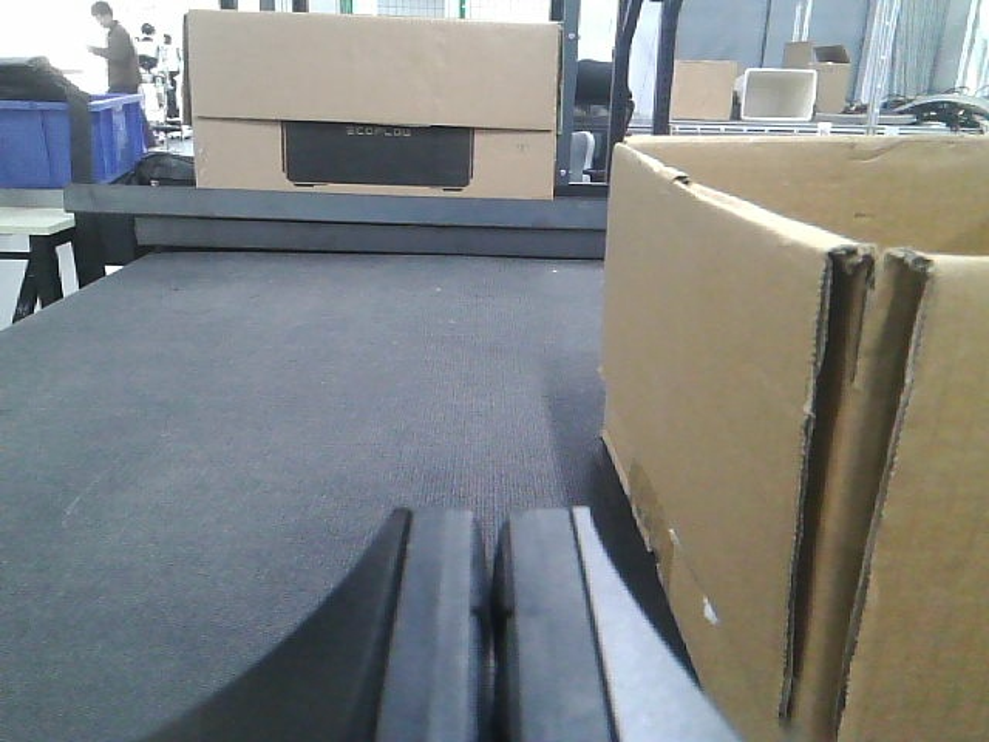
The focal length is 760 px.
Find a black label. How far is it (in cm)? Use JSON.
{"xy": [379, 158], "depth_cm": 100.5}
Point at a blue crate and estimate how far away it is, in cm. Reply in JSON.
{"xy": [34, 142], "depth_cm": 149.6}
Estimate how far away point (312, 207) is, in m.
1.006
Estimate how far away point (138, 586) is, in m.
0.371
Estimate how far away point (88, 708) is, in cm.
30.0
